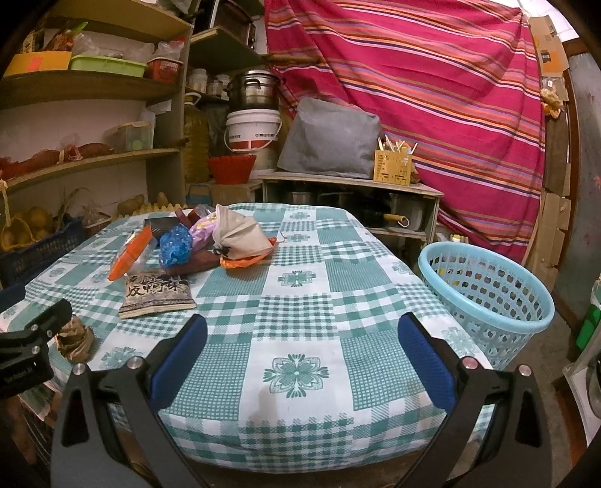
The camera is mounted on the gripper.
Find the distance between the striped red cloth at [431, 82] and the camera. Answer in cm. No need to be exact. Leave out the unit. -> 89
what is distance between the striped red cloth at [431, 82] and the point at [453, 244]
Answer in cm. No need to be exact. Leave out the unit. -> 113
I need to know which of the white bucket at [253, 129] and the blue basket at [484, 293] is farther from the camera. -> white bucket
